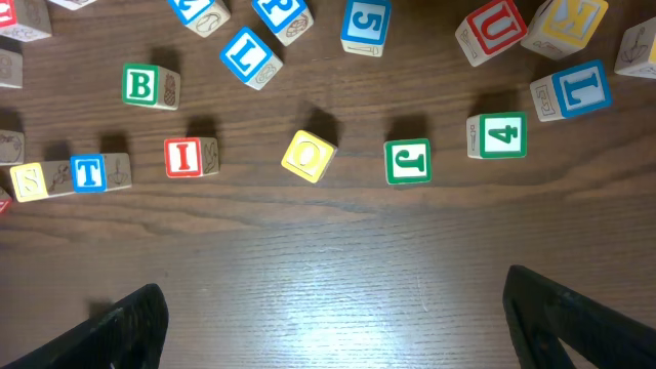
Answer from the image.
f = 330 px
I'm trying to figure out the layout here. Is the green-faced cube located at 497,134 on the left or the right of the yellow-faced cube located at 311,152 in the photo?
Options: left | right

right

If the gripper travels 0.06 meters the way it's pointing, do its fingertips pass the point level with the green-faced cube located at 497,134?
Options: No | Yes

No

